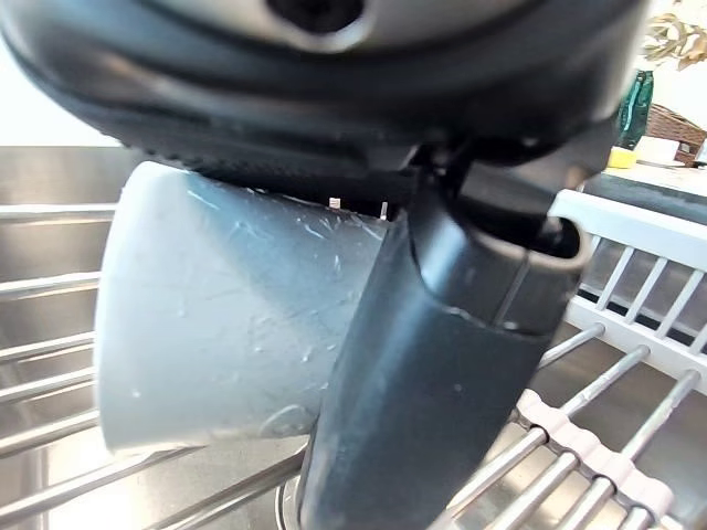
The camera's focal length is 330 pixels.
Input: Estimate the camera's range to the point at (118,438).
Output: 0.071 meters from the camera.
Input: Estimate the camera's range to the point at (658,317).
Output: 0.217 meters from the camera.
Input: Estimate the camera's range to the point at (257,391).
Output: 0.072 meters from the camera.
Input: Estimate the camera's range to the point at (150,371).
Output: 0.067 meters from the camera.
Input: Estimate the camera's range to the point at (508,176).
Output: 0.054 meters from the camera.
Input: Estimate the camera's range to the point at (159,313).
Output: 0.066 meters from the camera.
